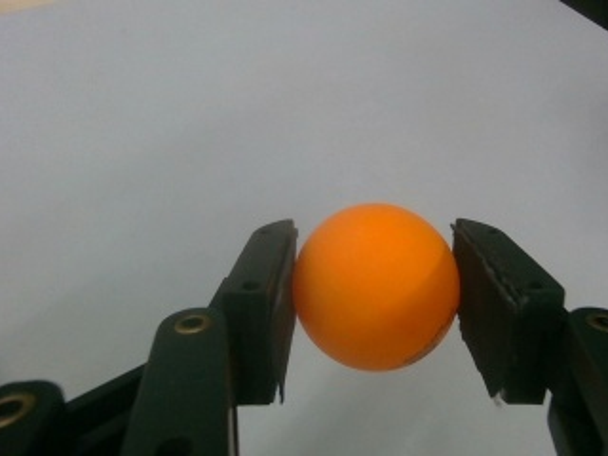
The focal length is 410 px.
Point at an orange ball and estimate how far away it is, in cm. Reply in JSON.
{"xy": [375, 278], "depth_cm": 8.7}
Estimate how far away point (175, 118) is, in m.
0.257
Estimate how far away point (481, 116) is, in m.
0.313
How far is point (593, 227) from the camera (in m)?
0.277
